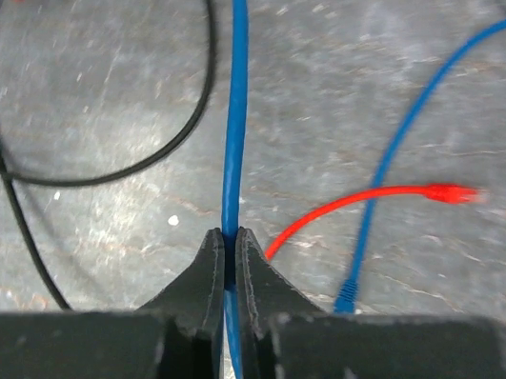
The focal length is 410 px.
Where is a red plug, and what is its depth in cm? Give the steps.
Location: (453, 193)
Edge pixels: (424, 193), (479, 193)
Size in pixels = 479 − 424 = 55 px
Real size ≈ 4.0 cm
Depth = focal length × real size ÷ size in pixels = 410 × 4.0 ÷ 55 = 29.8 cm
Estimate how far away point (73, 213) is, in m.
0.332
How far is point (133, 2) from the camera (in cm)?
31.8
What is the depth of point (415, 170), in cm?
30.2
